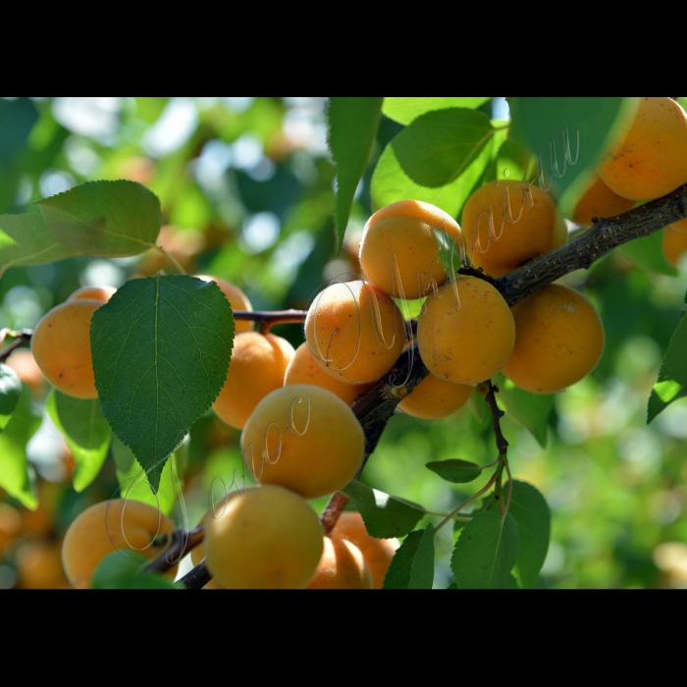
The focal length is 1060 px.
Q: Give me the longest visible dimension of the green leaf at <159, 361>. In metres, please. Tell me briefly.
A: 0.082 m or so.
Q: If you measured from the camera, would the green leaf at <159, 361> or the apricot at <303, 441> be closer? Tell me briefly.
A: The apricot sits closer.
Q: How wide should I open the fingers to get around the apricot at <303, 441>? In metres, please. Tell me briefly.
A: I'd put it at 0.041 m.
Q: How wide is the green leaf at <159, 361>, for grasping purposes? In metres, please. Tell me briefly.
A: It's about 0.053 m across.
